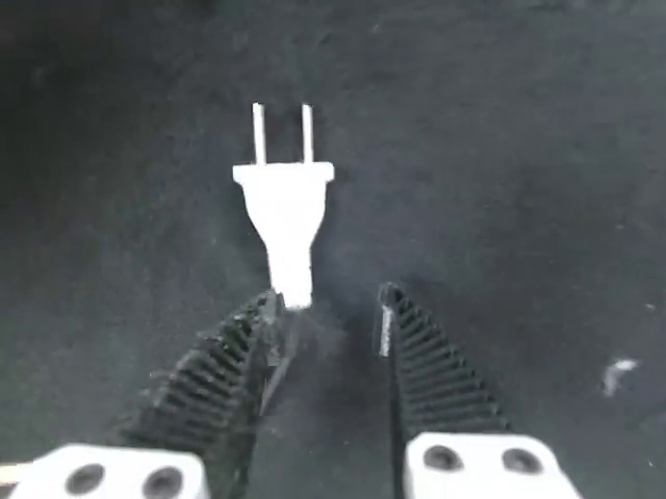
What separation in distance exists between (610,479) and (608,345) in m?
0.06

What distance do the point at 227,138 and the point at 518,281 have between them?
3.84 inches

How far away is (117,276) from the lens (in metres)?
0.13

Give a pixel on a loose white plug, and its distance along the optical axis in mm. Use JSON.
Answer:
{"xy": [283, 199], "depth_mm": 115}

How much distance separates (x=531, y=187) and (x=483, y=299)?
0.121ft

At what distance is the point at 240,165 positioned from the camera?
0.417ft

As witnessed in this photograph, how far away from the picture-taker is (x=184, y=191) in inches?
5.01

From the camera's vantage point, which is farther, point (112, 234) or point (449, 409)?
point (112, 234)

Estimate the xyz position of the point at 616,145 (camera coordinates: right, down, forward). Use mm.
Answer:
(85, -29, 139)

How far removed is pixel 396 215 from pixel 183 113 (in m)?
0.06

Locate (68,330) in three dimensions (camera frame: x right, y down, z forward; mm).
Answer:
(-73, 24, 134)

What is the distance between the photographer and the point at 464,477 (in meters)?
0.07

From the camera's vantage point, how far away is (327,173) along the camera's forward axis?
12.1cm

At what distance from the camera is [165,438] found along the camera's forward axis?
8.0cm

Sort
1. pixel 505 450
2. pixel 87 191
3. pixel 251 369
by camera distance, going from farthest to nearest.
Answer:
1. pixel 87 191
2. pixel 251 369
3. pixel 505 450

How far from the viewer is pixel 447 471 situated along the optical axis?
0.08m

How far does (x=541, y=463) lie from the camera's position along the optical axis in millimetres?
75
